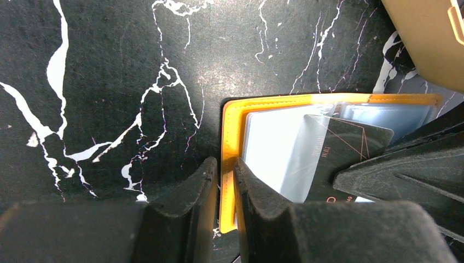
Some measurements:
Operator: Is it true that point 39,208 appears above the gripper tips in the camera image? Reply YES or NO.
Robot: NO
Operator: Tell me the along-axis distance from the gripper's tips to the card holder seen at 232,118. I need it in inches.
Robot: roughly 0.5 in
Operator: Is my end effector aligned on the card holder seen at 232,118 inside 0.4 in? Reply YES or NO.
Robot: NO
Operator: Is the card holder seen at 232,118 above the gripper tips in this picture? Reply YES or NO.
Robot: YES
